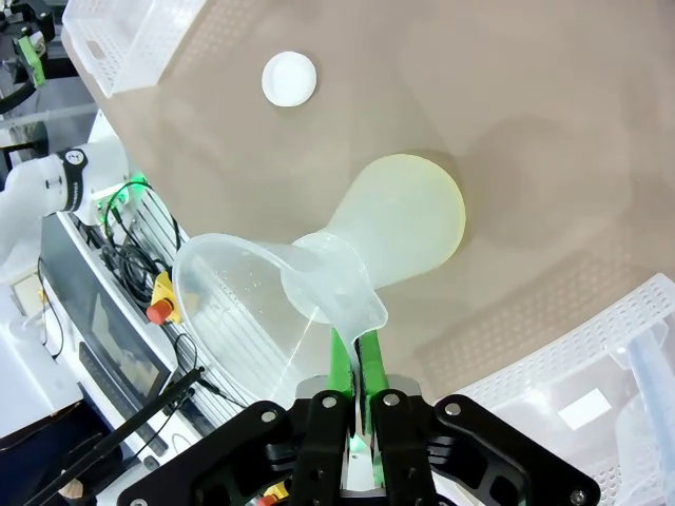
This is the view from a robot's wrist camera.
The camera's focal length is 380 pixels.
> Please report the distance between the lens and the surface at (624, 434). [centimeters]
29.8 cm
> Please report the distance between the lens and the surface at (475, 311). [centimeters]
33.5 cm
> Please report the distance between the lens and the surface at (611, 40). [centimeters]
20.8 cm
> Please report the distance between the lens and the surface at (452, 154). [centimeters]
29.8 cm
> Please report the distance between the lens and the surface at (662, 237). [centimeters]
23.8 cm
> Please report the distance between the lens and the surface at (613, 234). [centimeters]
25.9 cm
